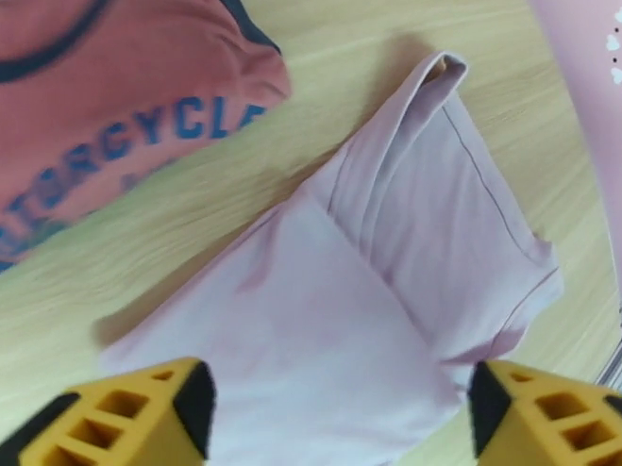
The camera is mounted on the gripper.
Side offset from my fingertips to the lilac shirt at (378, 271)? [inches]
Right by 1.2 inches.

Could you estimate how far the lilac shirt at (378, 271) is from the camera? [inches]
11.3 inches.

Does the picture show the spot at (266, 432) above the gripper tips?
No.

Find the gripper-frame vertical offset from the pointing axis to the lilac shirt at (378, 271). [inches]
Down by 4.0 inches.

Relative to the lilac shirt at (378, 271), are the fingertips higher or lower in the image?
Lower.

